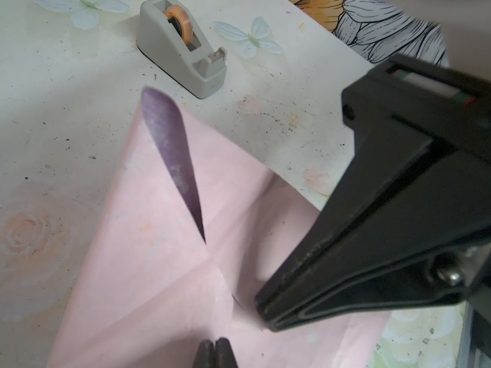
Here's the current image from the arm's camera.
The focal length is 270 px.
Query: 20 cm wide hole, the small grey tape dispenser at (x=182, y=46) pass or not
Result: Yes.
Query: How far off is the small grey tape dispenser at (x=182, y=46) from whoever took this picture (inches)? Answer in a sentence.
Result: The z-distance from the camera to the small grey tape dispenser at (x=182, y=46) is 12.4 in.
